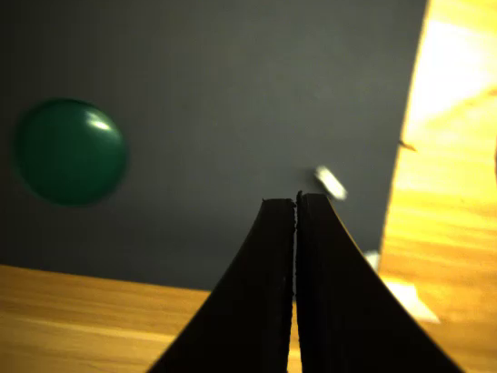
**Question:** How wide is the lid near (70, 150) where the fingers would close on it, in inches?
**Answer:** 2.6 inches.

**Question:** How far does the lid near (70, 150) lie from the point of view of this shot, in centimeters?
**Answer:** 34.4 centimeters.

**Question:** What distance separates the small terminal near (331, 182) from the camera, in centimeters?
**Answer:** 36.1 centimeters.

